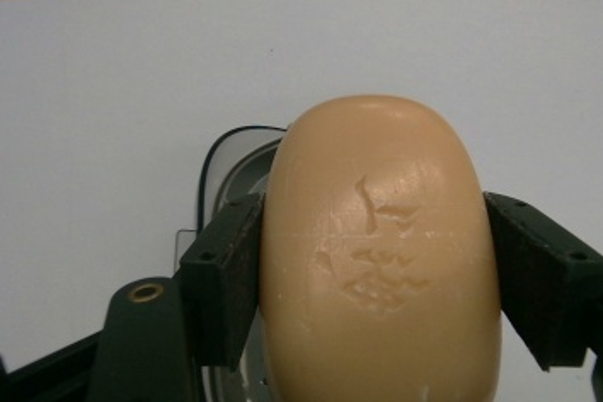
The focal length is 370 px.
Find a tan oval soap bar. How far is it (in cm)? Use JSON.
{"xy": [380, 295], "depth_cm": 7.4}
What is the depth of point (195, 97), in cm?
22.5
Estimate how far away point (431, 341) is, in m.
0.073
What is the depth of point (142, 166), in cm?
19.8
